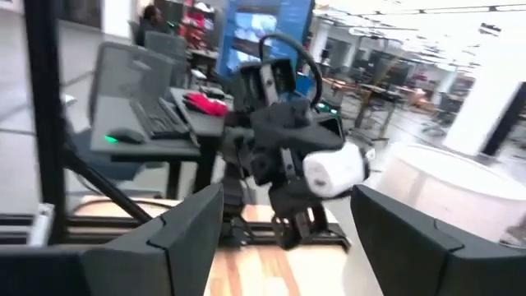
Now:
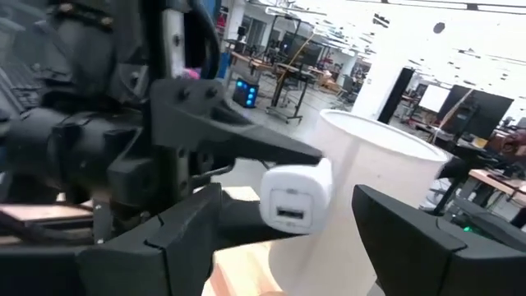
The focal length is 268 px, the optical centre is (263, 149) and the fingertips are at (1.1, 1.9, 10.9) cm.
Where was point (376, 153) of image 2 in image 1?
[443, 187]
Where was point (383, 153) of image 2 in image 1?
[448, 187]
